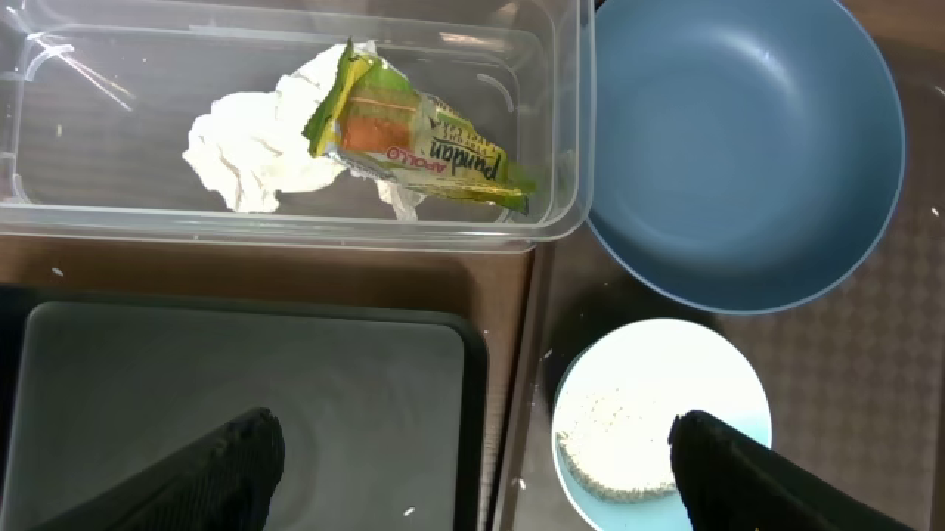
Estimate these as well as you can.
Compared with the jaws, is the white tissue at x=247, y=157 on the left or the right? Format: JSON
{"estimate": "left"}
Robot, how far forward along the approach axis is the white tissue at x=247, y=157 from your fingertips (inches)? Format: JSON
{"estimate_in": 7.1}
